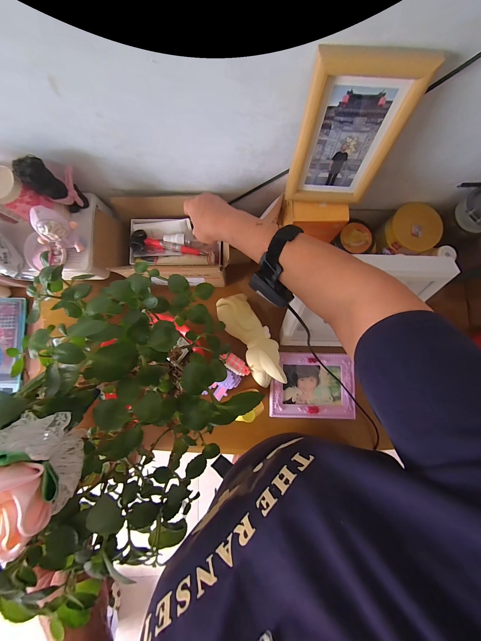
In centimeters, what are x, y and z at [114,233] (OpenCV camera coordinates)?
(-25.3, -17.5, 48.3)

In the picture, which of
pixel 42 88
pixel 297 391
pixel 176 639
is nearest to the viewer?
pixel 176 639

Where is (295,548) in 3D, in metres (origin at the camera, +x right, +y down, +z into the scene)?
(0.038, 0.157, 0.165)

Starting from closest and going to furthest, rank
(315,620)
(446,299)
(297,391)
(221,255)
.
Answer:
(315,620) → (221,255) → (297,391) → (446,299)

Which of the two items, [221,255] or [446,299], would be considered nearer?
[221,255]

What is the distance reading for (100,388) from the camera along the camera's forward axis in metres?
0.284

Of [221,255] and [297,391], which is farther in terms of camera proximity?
[297,391]

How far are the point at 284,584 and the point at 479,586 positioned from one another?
106 millimetres

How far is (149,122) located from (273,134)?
0.171 meters

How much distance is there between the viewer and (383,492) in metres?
0.157

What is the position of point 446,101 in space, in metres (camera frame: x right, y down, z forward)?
(0.252, -0.269, 0.294)

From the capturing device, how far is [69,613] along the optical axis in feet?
0.710

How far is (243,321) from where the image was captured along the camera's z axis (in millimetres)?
536

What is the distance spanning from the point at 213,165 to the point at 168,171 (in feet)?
0.260

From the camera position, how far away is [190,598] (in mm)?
189

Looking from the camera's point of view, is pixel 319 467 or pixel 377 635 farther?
pixel 319 467

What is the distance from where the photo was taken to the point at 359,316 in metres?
0.236

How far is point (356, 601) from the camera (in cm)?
12.6

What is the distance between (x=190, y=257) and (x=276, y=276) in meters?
0.239

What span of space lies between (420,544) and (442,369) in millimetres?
102

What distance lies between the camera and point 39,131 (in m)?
0.332

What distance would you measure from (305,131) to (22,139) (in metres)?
0.400

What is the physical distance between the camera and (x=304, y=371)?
59.9cm
